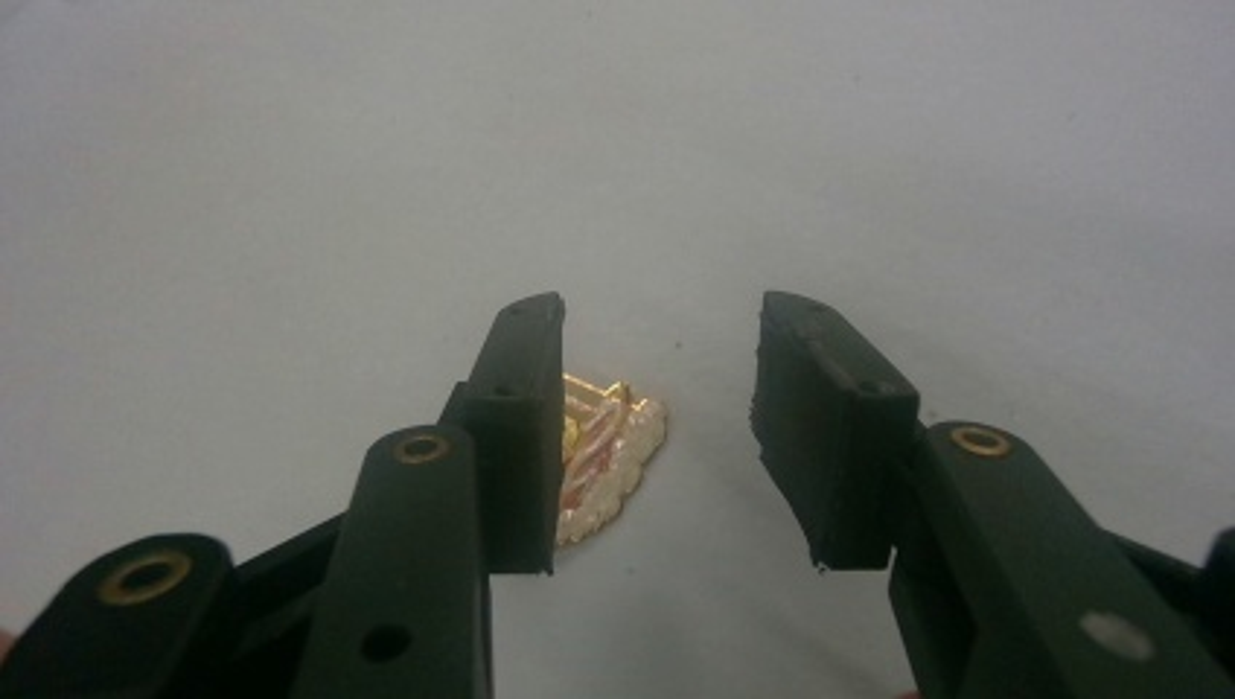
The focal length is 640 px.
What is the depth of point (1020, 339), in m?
0.135
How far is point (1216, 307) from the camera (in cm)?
13.0
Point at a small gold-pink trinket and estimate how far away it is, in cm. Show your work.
Pixel: (613, 461)
Opposite edges: (609, 519), (617, 383)
Span in the image = √((617 - 609)² + (519 - 383)²) = 136 px
True span ≈ 3.0 cm
Depth = focal length × true span / span in the image = 640 × 3.0 / 136 = 14.1 cm
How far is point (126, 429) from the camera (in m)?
0.168
